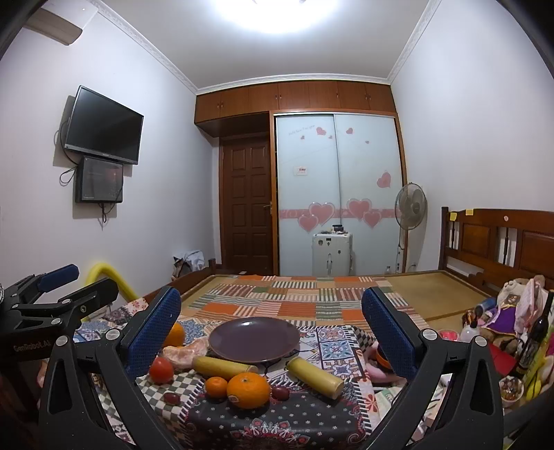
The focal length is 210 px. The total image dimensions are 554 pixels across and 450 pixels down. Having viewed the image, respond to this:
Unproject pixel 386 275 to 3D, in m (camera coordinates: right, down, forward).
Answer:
(0.870, 0.340, 1.417)

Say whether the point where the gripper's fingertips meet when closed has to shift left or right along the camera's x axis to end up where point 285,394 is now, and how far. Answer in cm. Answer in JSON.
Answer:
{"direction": "right", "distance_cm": 2.1}

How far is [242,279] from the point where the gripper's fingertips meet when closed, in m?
1.447

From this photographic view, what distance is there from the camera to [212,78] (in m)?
2.115

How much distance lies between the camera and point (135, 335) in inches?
2.70

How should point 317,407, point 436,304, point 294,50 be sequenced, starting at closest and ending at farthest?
point 317,407 → point 436,304 → point 294,50

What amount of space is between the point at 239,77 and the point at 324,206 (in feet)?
6.305

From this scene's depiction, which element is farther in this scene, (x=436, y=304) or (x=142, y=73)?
(x=142, y=73)

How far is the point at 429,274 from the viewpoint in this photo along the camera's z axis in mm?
1287

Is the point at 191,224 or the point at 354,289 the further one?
the point at 191,224

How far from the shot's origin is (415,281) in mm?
1202

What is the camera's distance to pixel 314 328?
1.575 ft

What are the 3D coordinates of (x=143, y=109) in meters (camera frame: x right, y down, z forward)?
(-1.151, -1.088, 1.461)

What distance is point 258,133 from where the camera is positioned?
2938 mm

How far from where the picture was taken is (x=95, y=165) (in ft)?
3.235

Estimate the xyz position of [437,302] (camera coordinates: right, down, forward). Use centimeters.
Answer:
(89.2, 38.9, 84.1)

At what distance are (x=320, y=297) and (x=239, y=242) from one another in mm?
2097

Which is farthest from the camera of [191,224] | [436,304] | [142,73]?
[191,224]

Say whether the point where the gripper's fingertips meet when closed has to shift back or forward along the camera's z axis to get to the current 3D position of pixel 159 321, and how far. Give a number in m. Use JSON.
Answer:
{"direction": "back", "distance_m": 0.044}

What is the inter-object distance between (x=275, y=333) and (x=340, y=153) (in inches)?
86.18

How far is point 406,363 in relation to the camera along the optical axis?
6.2 centimetres

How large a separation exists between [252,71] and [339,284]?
2468mm

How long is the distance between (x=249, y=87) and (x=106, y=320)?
9.002 ft

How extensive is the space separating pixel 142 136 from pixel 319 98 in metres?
1.961

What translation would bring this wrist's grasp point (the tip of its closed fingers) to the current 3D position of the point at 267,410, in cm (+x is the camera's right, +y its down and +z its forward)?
(-0.5, 22.4, 9.7)

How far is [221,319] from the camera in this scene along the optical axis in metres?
0.907
